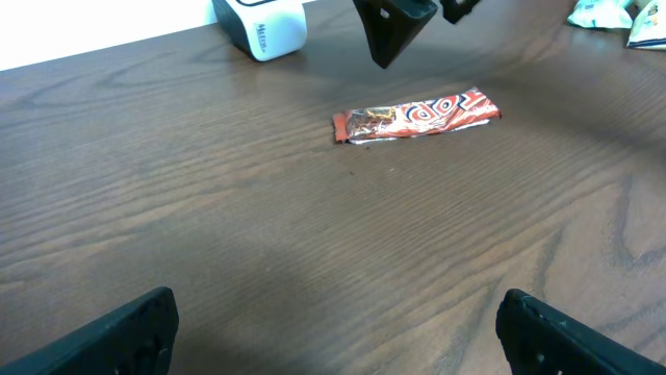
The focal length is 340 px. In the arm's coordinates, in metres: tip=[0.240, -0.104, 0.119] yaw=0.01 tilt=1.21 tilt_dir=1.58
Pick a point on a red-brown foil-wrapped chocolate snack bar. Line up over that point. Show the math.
Red-brown foil-wrapped chocolate snack bar: at (450, 114)
Going straight down, the gripper lands: below the picture
Offset right in the picture ≈ 0.120 m
Offset up in the picture ≈ 0.256 m
Picture right, in the arm's axes = (cos(yaw), sin(yaw)) = (cos(0.01), sin(0.01)) = (1.000, 0.010)
Picture up, in the arm's axes = (-sin(yaw), cos(yaw)) = (-0.010, 1.000)
Move = offset right × picture right + offset up × picture up = 0.120 × (1.000, 0.010) + 0.256 × (-0.010, 1.000) = (0.117, 0.257) m
Goal = tip + move = (0.240, -0.104) + (0.117, 0.257) = (0.357, 0.153) m
Distance to move = √(0.117² + 0.257²) = 0.282 m
Already lined up (within 0.02 m)? 0.282 ≥ 0.02, so no
